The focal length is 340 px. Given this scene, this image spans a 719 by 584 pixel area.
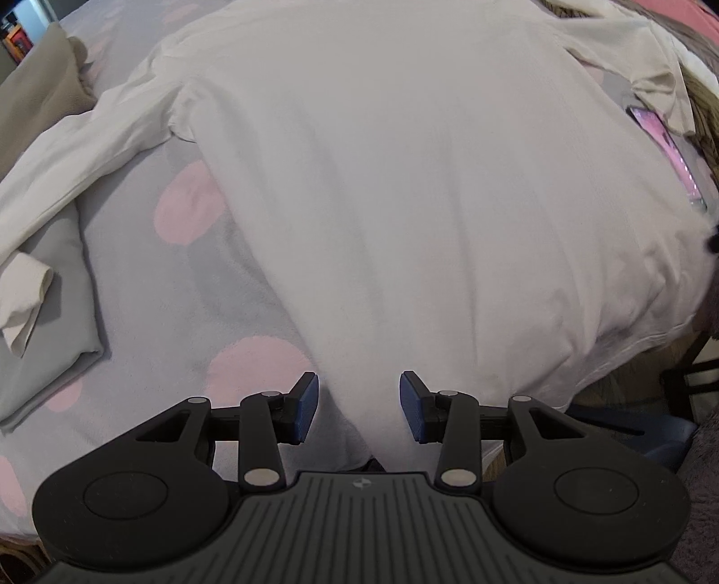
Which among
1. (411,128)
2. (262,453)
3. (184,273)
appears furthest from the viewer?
(411,128)

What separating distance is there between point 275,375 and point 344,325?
5.0cm

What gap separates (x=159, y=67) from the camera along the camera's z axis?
0.266m

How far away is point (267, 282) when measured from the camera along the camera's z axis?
203 millimetres

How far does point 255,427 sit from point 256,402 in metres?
0.018

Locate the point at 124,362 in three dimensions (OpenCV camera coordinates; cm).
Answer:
(-16.4, 4.1, 18.6)

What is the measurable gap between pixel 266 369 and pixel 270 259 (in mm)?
68

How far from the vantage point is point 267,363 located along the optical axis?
0.191 metres

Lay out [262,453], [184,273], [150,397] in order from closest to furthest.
[262,453] → [150,397] → [184,273]

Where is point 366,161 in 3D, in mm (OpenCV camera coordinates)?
(2, -100, 225)

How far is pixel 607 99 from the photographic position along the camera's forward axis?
0.276m

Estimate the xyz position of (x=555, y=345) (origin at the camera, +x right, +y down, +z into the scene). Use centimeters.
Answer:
(12.7, 2.9, 19.8)

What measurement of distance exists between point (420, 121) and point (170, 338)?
0.244 meters

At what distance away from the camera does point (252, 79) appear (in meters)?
0.255

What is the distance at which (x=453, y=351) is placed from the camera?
0.193 meters

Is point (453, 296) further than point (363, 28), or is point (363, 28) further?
point (363, 28)

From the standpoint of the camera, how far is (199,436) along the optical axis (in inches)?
2.93

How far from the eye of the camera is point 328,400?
0.620ft

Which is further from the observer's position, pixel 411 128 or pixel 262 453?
pixel 411 128

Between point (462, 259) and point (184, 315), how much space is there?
0.598ft

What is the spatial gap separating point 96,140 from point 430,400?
36.2 centimetres

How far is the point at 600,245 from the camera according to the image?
0.216 metres

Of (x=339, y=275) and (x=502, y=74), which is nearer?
(x=339, y=275)
